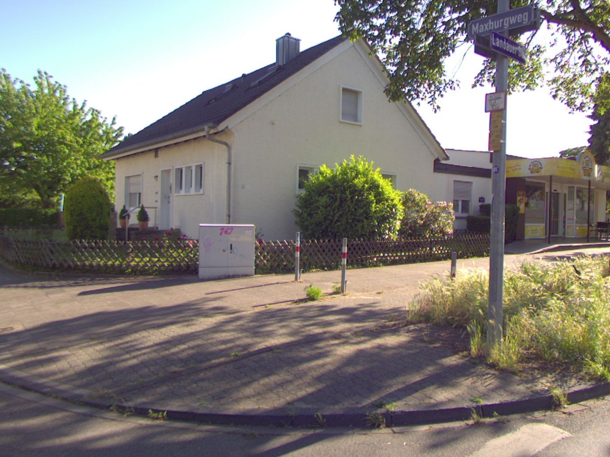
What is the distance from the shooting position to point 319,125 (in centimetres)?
1492

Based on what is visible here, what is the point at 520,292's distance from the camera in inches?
267

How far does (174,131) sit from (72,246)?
5.28m

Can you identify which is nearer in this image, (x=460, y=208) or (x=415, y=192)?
(x=415, y=192)

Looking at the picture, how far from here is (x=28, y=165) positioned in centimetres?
2320

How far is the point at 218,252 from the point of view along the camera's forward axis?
33.1 ft

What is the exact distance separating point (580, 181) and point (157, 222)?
788 inches

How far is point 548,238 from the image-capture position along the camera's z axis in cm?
2048

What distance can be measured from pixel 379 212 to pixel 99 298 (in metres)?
7.04

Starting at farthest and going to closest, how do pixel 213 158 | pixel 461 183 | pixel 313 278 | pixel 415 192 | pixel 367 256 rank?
pixel 461 183 > pixel 415 192 > pixel 213 158 > pixel 367 256 > pixel 313 278

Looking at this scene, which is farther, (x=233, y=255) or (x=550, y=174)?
(x=550, y=174)

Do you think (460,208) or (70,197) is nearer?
(70,197)

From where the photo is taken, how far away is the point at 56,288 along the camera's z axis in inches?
360

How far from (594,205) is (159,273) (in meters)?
24.0

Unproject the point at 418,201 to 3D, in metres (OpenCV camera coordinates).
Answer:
(3.51, -0.81, 15.08)

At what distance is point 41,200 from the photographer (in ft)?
84.4

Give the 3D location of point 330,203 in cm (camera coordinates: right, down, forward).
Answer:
(66, -64, 1264)

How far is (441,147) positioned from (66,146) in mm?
18327

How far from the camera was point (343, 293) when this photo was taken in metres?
8.49

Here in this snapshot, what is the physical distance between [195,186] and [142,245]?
3141 millimetres

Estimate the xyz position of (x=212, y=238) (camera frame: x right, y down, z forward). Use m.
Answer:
(-1.86, 0.19, 10.01)

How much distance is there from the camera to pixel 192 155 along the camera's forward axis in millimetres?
15343

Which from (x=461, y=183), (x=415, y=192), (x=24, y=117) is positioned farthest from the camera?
(x=24, y=117)
